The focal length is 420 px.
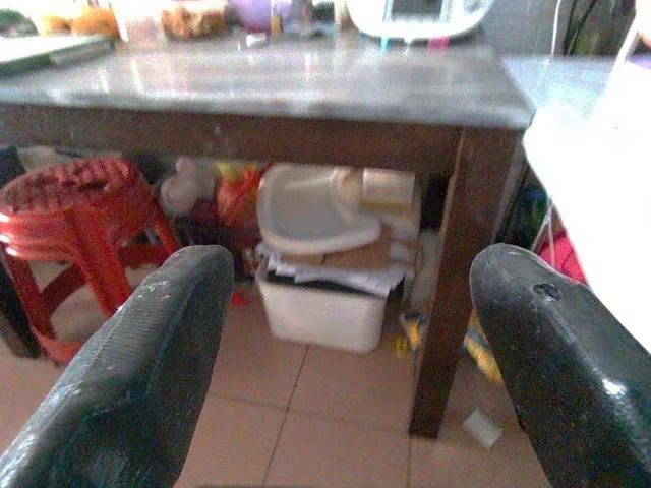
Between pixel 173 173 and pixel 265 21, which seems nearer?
pixel 265 21

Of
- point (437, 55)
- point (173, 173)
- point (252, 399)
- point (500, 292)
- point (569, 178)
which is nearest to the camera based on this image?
point (500, 292)

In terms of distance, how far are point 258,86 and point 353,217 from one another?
0.546 metres

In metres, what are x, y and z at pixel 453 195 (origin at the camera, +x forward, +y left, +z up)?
(0.526, -0.156, 0.058)

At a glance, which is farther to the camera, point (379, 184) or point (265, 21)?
point (379, 184)

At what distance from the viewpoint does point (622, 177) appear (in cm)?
29.6

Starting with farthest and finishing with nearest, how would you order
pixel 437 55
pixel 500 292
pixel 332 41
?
pixel 332 41 > pixel 437 55 > pixel 500 292

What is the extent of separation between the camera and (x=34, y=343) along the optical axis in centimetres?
105.5

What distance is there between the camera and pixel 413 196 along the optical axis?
1089 mm

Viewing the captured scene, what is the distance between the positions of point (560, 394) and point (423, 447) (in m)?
0.915

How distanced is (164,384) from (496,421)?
1.010 metres

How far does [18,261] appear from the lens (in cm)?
88.2

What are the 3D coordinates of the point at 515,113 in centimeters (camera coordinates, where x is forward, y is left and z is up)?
(45.0, -20.0, 13.9)

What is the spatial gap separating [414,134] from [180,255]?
1.479ft

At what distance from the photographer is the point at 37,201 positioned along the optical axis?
2.692 ft

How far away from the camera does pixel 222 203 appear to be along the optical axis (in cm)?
118.5

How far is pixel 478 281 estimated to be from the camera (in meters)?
0.098

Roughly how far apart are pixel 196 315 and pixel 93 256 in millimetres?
879

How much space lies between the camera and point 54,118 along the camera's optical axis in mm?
571

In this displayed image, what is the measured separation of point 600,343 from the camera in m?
0.062

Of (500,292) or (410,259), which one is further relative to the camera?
(410,259)

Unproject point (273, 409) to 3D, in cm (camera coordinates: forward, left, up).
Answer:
(93.8, 13.0, -38.2)

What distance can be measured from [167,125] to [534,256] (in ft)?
1.802
